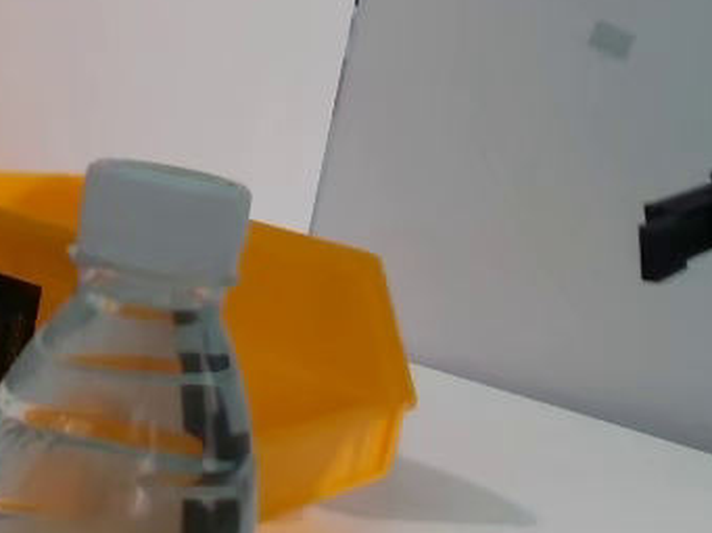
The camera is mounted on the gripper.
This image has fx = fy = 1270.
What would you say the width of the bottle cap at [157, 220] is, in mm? 19 mm.
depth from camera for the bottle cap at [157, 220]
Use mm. 233 mm.
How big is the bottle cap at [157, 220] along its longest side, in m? 0.030 m.
